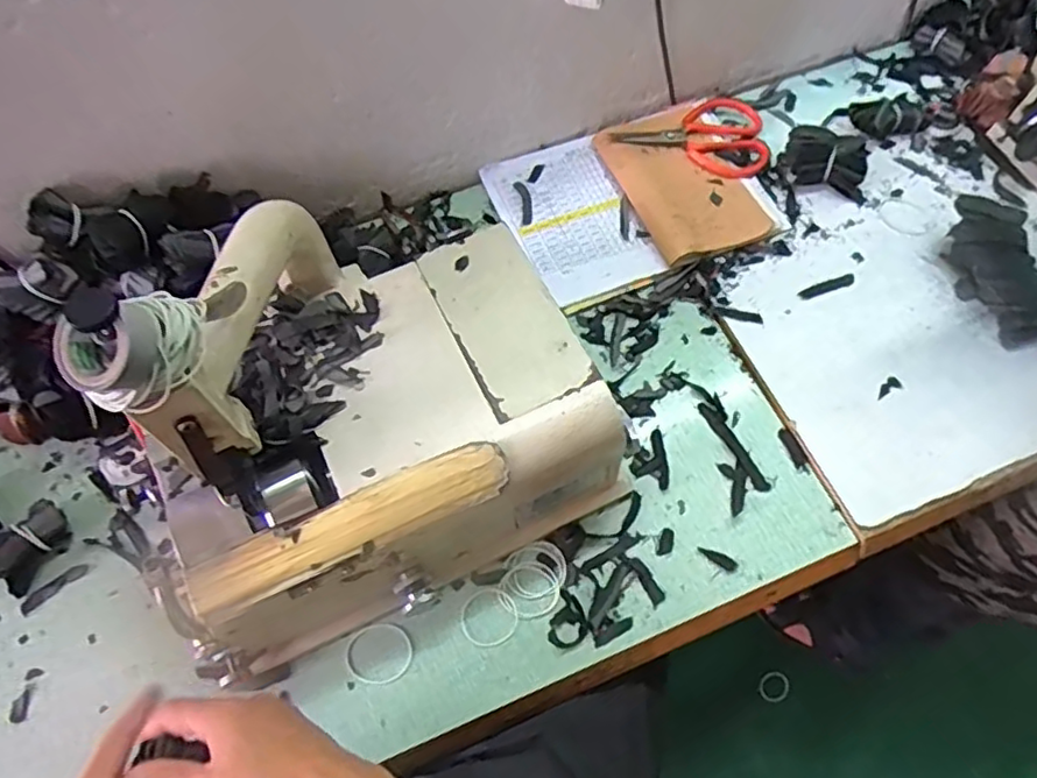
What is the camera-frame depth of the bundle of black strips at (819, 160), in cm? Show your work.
Edges: (785, 146), (867, 171)
Real span parallel to the image plane ≈ 9.9 cm
Span in pixels = √((867 − 785)² + (171 − 146)²) = 86 px
Focal length ≈ 710 px
Distance from the camera = focal length × real span ÷ span in pixels = 710 × 9.9 ÷ 86 = 81.7 cm
